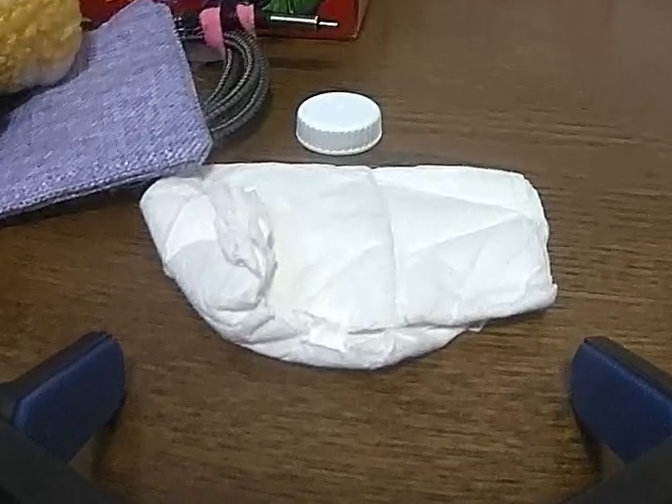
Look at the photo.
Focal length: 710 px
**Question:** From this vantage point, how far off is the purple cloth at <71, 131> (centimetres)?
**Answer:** 21.3 centimetres.

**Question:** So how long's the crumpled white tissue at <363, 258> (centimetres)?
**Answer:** 10.3 centimetres.

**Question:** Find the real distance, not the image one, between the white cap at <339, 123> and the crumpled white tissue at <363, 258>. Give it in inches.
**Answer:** 2.9 inches.

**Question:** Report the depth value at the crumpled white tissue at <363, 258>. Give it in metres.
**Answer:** 0.172 metres.

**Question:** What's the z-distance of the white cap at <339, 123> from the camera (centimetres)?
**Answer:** 23.6 centimetres.

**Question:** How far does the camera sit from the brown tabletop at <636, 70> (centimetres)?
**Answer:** 30.5 centimetres.

